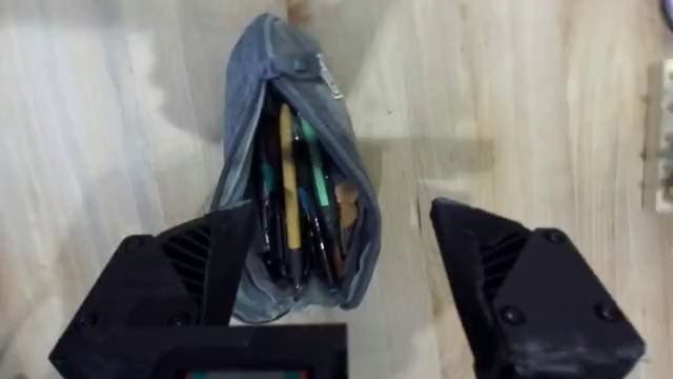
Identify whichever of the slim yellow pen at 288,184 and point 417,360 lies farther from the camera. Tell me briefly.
The farther one is point 417,360.
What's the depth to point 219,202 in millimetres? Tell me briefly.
253 millimeters or so.
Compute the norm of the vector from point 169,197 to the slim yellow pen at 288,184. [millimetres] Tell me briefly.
Somewhere around 121 millimeters.
